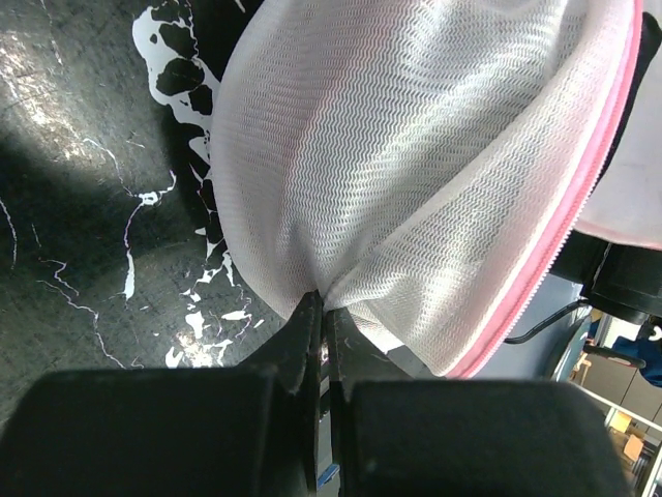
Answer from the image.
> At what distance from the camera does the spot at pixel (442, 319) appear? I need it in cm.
11.7 cm
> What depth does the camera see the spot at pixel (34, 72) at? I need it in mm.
111 mm
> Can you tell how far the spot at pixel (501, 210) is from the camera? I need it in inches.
4.1 in
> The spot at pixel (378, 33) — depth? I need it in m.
0.099 m
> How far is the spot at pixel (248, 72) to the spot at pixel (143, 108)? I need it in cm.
3.9 cm
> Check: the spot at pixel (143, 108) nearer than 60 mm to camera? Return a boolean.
false
